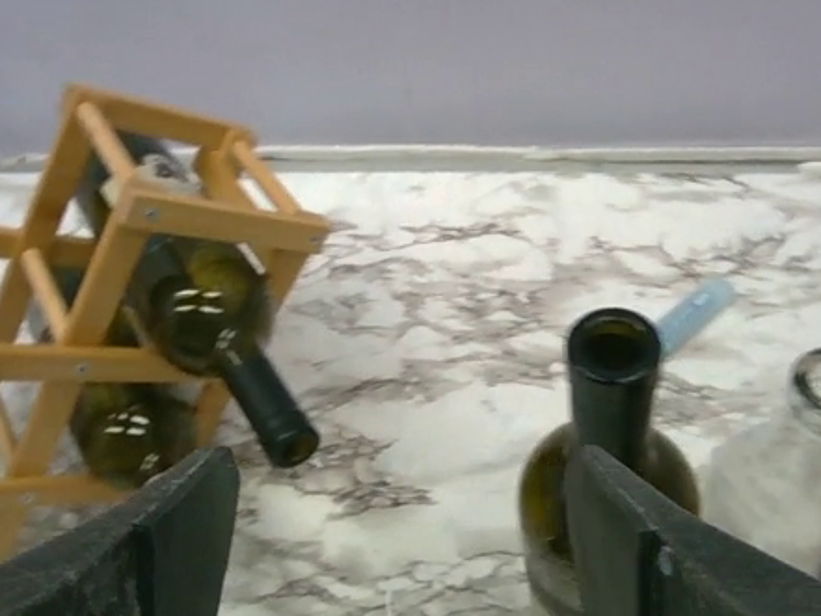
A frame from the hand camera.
> Suppose another picture is butted against this photo's left edge. Is the dark bottle at 129,423 nearer that shared border than the opposite edge?
Yes
> Starting from the middle of the photo, should the arm slide right or left to avoid the dark bottle at 129,423?
Right
